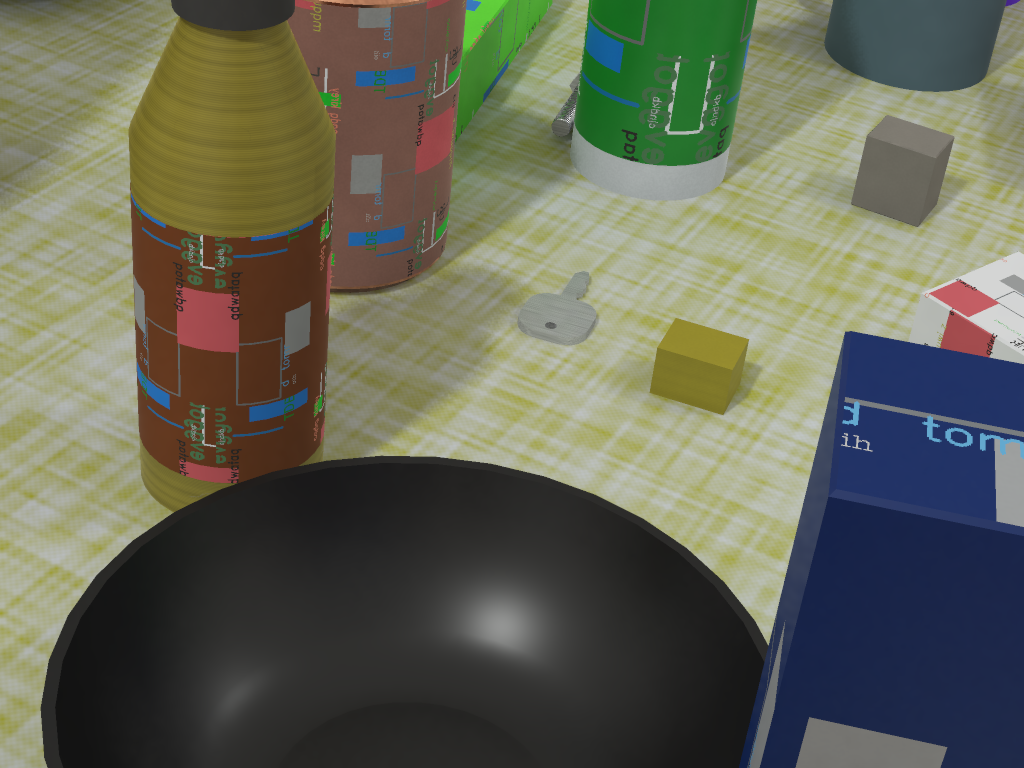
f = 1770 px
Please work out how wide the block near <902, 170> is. Approx. 3.2cm
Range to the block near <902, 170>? Approx. 66.4cm
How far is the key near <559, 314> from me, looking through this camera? Approx. 59.4cm
